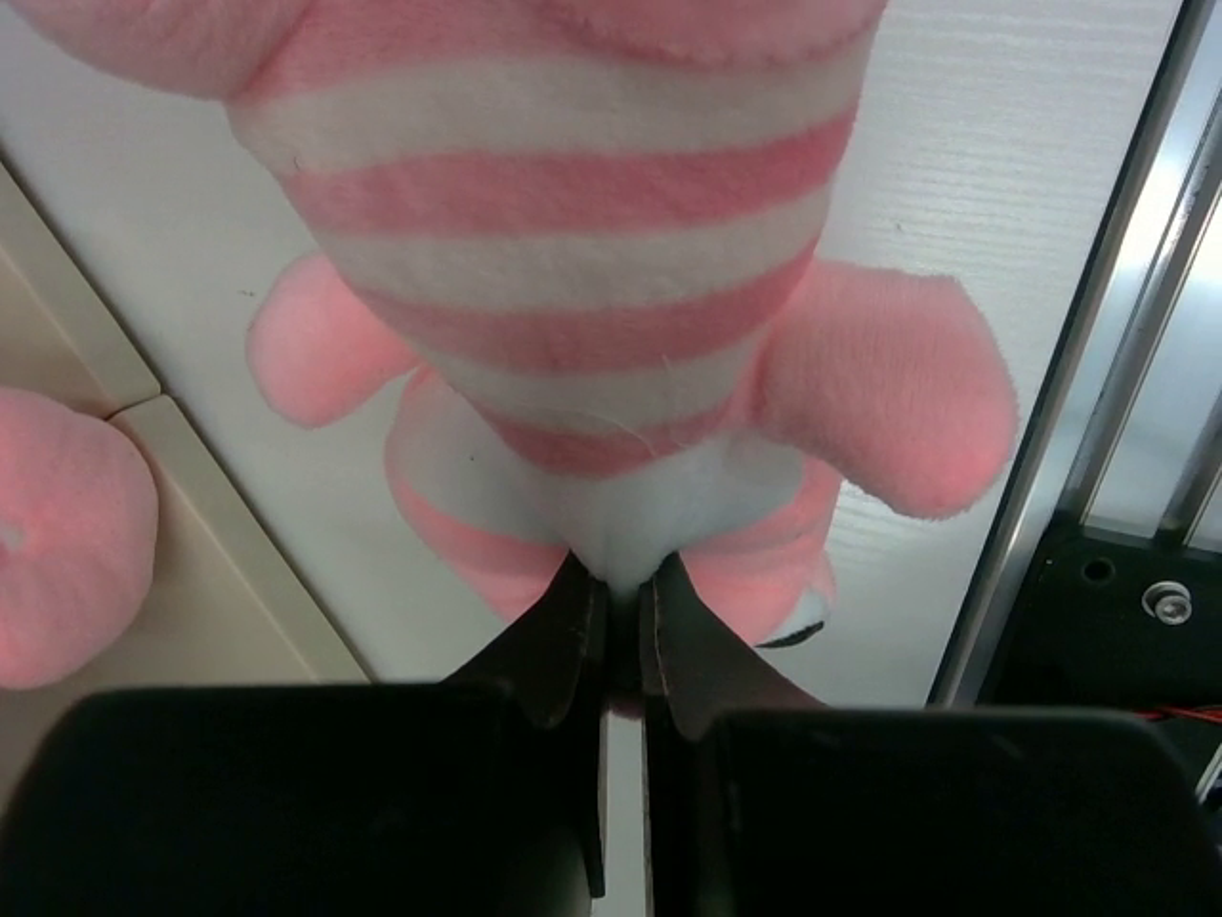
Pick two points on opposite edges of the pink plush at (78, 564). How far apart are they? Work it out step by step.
True span ≈ 8.3 cm
Endpoints: (78, 415), (78, 667)
Span in pixels = 667 - 415 = 252 px
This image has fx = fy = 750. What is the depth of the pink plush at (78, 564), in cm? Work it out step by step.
Depth = focal length × true span / span in pixels = 750 × 8.3 / 252 = 24.7 cm
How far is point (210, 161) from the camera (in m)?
0.259
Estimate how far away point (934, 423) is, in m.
0.088
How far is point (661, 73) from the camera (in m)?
0.073
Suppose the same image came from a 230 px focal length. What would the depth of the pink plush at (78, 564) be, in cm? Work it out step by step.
Depth = focal length × true span / span in pixels = 230 × 8.3 / 252 = 7.6 cm
